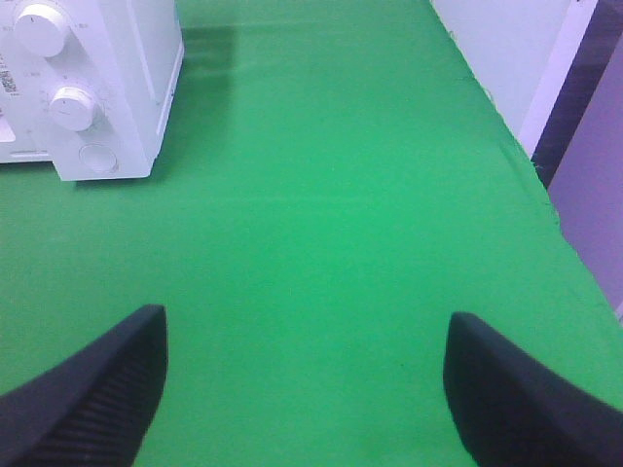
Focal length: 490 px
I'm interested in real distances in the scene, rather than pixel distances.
Measured point to point, the spot at pixel (297, 42) and the spot at pixel (61, 45) are 42.0 centimeters apart.
Of the spot at pixel (297, 42) and the spot at pixel (155, 363), the one in front from the camera's view is the spot at pixel (155, 363).
With the spot at pixel (61, 45) set to zero depth, the spot at pixel (147, 175) sits at 12.2 centimeters.
In this image, the depth of the spot at pixel (592, 124) is roughly 114.5 centimeters.
Of the spot at pixel (313, 278) and the spot at pixel (620, 113), the one with the larger depth is the spot at pixel (620, 113).
The estimated distance from the spot at pixel (620, 113) to the spot at pixel (155, 363) is 119.9 centimeters.
